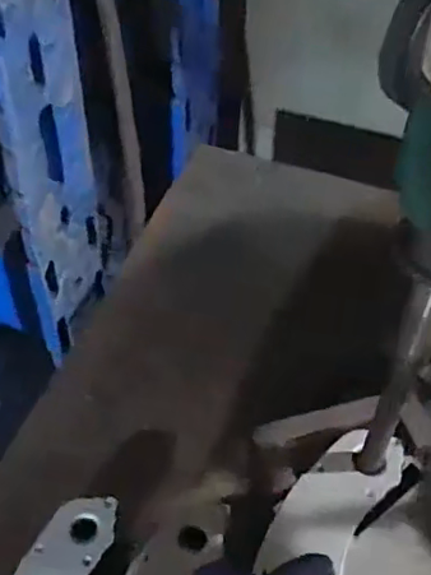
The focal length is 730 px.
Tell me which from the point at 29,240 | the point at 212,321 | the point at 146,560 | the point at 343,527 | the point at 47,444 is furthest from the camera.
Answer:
the point at 29,240

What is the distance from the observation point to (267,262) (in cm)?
85.6

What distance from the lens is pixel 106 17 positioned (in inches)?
35.49

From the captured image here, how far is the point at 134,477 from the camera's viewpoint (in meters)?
0.706

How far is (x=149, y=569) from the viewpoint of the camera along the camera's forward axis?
56.4 centimetres

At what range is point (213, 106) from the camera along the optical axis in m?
1.344

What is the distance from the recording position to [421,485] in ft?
1.821

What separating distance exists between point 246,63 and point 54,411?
3.108 ft

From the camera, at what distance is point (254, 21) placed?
142.5cm

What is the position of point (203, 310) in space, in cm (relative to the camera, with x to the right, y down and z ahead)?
(-1.3, 2.6, 82.4)

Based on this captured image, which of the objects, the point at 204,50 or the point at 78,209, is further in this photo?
the point at 204,50

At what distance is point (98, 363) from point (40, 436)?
10.1cm

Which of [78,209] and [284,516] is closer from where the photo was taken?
[284,516]

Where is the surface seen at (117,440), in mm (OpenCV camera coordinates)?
(-99, 155, 736)

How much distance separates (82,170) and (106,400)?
1.100 feet

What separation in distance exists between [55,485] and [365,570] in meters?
0.332

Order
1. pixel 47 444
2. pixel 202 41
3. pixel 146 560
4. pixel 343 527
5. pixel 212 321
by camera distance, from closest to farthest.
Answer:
1. pixel 343 527
2. pixel 146 560
3. pixel 47 444
4. pixel 212 321
5. pixel 202 41

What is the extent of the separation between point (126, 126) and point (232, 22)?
520mm

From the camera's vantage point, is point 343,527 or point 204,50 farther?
point 204,50

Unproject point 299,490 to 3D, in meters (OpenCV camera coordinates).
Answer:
(0.063, 0.153, 0.539)

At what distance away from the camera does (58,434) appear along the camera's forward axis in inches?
29.12

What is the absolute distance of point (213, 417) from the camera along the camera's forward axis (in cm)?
74.9

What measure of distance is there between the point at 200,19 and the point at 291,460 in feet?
2.799
